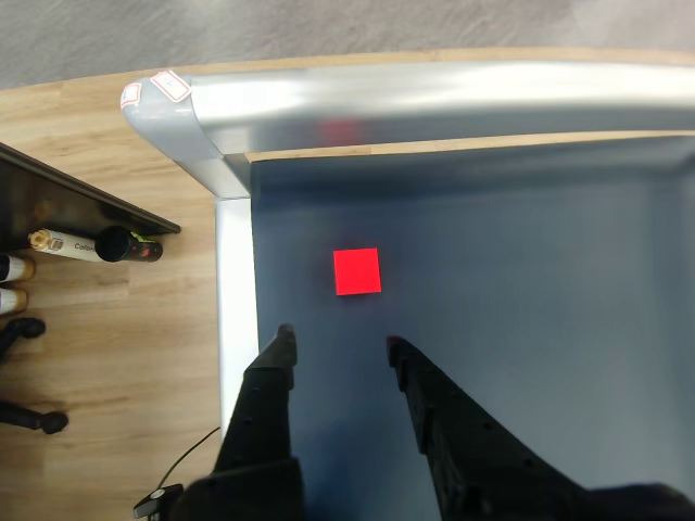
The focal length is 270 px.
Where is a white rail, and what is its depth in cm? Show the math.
Location: (232, 272)
Edge pixels: (218, 318), (256, 317)
Size in pixels = √((256 − 218)² + (318 − 317)²) = 38 px
Real size ≈ 3.0 cm
Depth = focal length × real size / size in pixels = 270 × 3.0 / 38 = 21.3 cm
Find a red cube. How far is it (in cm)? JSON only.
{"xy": [356, 272], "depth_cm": 18.1}
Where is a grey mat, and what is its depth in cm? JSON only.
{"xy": [520, 281], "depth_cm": 21.6}
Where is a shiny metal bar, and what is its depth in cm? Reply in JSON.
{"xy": [434, 98], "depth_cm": 13.2}
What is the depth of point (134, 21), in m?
1.107
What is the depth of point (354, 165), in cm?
22.4
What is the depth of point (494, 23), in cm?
105.9
